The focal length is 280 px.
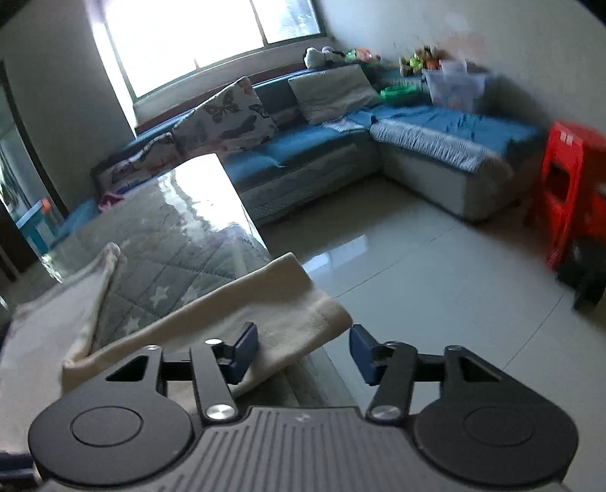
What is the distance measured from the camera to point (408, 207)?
134.9 centimetres

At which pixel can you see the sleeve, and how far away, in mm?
(264, 321), 174 mm

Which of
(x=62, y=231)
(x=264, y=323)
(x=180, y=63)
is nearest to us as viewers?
(x=264, y=323)

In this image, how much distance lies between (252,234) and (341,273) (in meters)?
0.902

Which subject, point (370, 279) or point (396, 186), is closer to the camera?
point (370, 279)

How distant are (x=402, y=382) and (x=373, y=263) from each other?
3.588 ft

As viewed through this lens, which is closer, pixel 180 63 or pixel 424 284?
pixel 424 284

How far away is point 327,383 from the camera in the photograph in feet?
0.522

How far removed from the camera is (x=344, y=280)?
1107mm

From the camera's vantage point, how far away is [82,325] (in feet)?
0.723

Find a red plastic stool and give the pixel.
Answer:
(568, 196)

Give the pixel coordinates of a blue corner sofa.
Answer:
[434,132]

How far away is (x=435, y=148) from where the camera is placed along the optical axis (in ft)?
3.500

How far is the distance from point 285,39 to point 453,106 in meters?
1.931

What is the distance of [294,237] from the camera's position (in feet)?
4.603

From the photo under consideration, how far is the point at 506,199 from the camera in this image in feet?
3.319

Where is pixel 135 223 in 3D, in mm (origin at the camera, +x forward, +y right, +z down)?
(397, -274, -65)

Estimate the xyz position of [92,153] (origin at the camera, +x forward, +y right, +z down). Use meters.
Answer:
(1.493, -1.523, -0.796)

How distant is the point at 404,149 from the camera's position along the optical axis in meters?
1.275

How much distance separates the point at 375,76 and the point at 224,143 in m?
1.288
